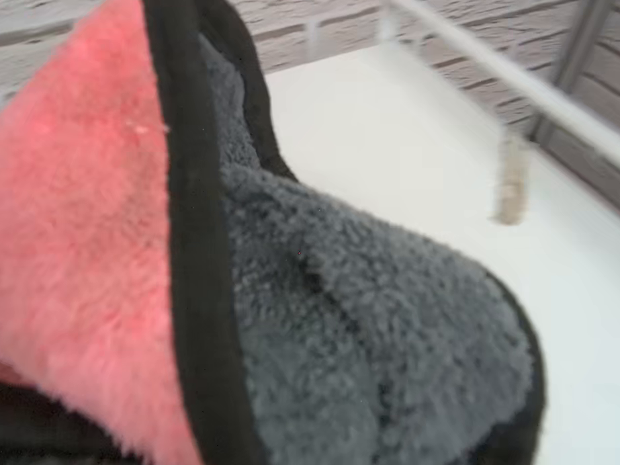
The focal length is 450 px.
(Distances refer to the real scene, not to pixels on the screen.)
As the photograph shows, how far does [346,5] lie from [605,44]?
396 millimetres

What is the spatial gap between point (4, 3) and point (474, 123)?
0.36 meters

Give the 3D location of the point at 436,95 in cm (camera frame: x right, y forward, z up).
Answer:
(6.0, 21.5, 6.1)

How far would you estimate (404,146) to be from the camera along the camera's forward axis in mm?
196

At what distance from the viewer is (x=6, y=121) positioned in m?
0.07

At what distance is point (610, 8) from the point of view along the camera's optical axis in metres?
0.59

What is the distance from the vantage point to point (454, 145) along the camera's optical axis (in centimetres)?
19.6

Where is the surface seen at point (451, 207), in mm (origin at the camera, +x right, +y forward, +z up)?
(54, 177, 9)

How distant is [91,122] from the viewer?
6.2 cm

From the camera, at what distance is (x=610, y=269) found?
0.16 meters

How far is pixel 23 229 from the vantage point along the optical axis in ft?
0.19

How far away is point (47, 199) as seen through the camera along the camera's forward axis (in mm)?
60

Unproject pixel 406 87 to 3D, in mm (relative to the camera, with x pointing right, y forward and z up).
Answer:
(46, 218, 66)

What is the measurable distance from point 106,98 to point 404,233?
4.6cm

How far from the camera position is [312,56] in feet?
1.57
